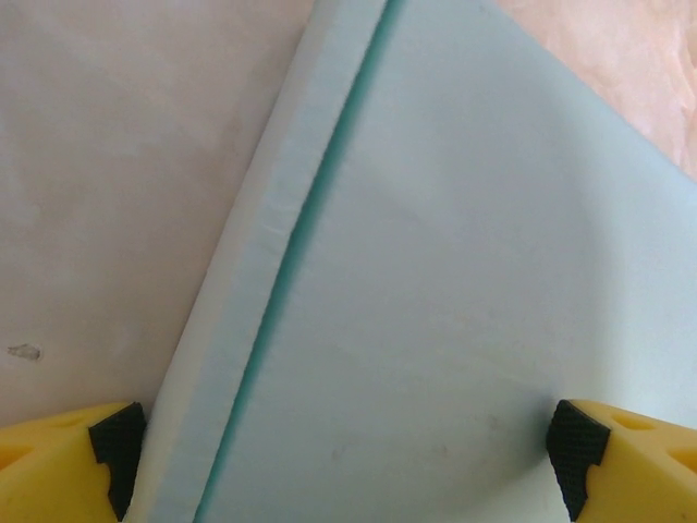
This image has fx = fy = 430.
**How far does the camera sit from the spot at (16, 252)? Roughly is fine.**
It's roughly 0.08 m from the lens.

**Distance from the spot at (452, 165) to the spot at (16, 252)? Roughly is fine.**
Approximately 0.10 m.

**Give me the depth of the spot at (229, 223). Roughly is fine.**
0.10 m, roughly.

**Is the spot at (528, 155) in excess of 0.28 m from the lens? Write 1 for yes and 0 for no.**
0

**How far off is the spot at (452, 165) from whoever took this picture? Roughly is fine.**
Estimated at 0.11 m.

